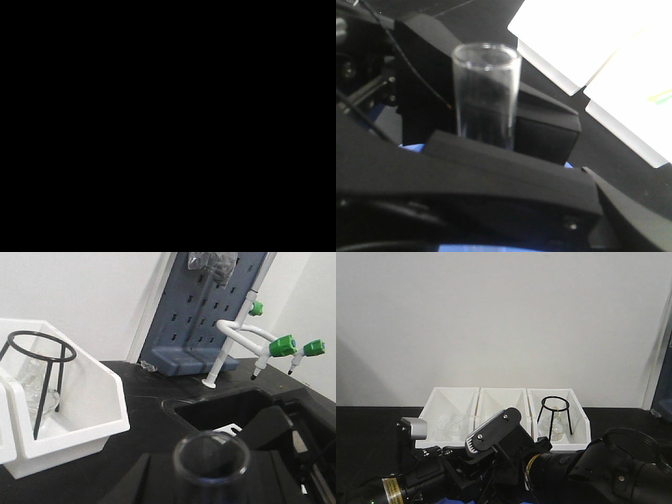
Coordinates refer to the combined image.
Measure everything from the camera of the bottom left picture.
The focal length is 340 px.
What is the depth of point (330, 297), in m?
1.39
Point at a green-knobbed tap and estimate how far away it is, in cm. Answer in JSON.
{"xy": [272, 343], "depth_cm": 72.8}
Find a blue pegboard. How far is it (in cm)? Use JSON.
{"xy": [203, 308], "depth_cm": 96.5}
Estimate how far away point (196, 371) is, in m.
0.95
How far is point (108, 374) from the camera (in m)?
0.49
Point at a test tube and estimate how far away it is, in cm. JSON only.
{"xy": [211, 490], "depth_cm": 8.4}
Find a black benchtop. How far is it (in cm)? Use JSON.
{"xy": [146, 435], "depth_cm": 60.4}
